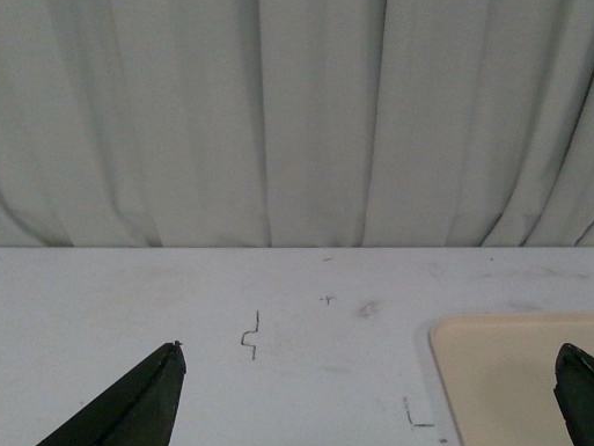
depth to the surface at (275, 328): 0.474 m
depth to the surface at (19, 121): 0.506 m
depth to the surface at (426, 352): 0.436 m
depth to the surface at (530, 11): 0.434 m
